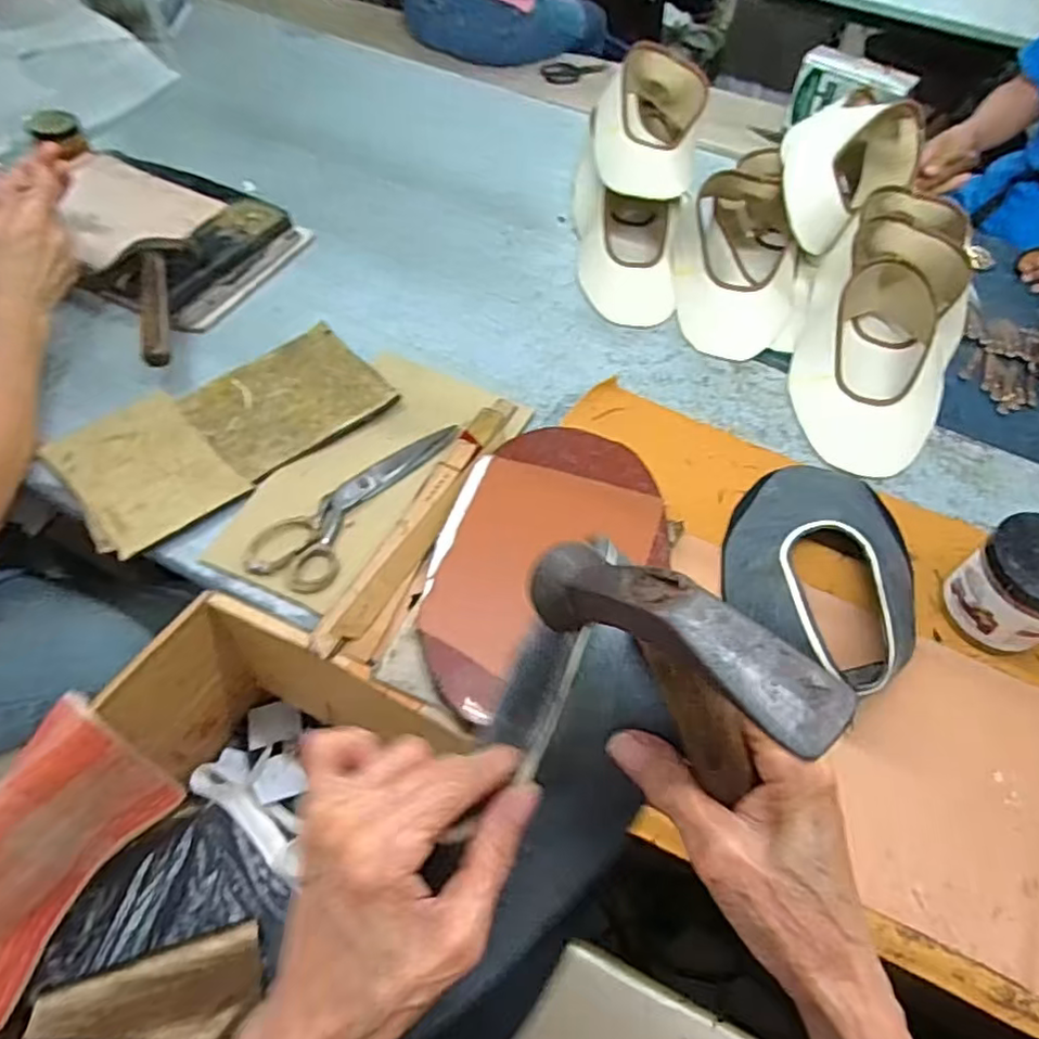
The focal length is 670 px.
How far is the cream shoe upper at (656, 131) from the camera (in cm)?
85.6
